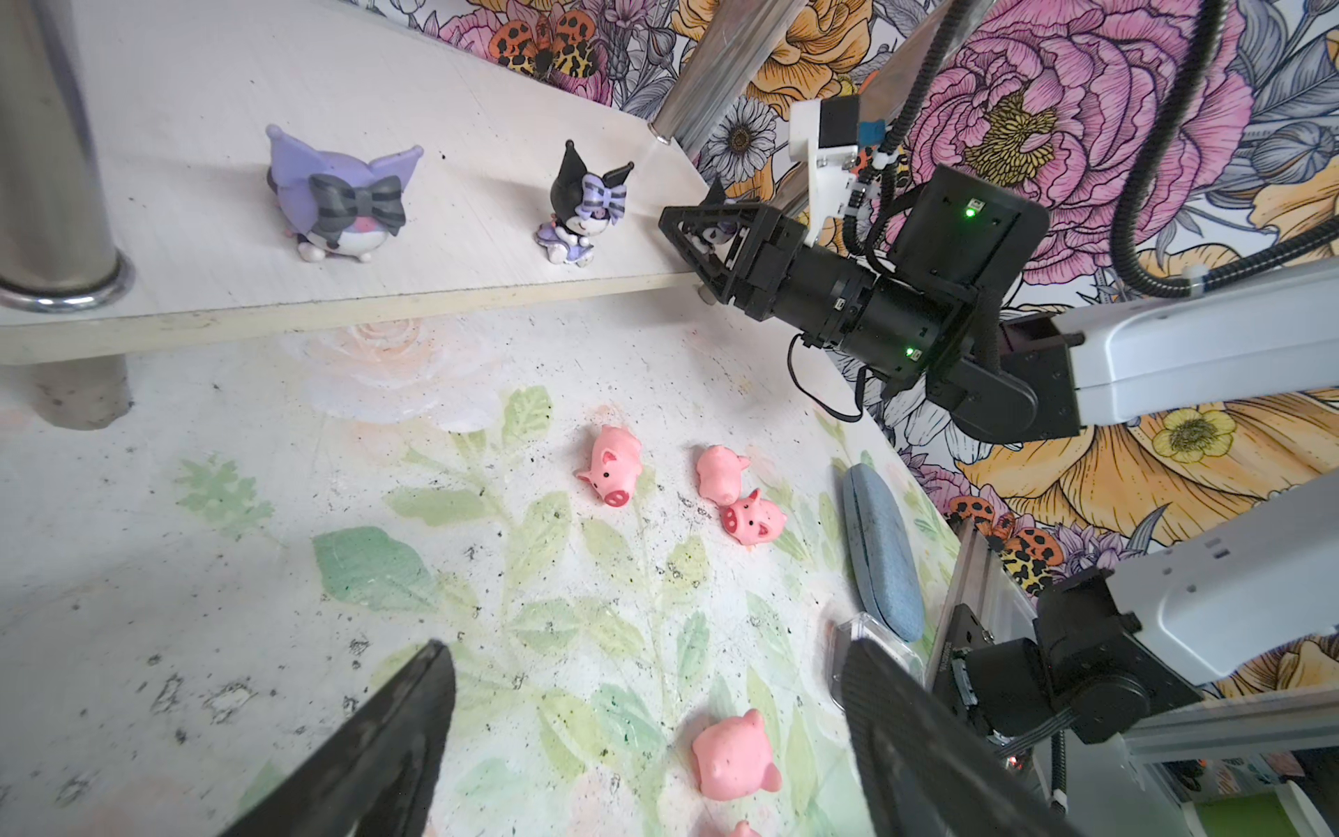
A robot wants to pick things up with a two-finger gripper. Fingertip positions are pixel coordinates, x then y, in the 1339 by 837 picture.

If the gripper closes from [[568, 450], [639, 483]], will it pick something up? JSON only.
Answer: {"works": true}

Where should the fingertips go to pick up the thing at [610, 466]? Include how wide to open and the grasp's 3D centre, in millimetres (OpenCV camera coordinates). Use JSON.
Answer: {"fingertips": [[582, 518], [601, 419]], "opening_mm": 71, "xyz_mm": [-37, 36, 291]}

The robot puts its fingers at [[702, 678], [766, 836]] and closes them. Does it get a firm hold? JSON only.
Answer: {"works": true}

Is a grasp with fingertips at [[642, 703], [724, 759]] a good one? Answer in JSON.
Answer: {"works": false, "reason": "finger_hits_object"}

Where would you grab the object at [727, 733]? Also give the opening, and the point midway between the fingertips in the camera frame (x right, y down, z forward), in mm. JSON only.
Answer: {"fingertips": [[710, 691], [732, 829]], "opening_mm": 54, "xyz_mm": [35, 170, 242]}

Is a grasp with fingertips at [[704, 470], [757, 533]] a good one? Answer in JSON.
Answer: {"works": false, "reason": "too_narrow"}

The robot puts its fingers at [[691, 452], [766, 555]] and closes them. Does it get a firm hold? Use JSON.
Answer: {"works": true}

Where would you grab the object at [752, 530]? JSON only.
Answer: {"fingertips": [[716, 525], [743, 481]]}

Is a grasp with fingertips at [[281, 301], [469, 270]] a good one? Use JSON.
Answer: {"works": false, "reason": "slips"}

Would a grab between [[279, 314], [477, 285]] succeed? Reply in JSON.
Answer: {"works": false, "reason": "misses"}

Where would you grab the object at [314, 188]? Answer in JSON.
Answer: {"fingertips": [[222, 220], [432, 219]]}

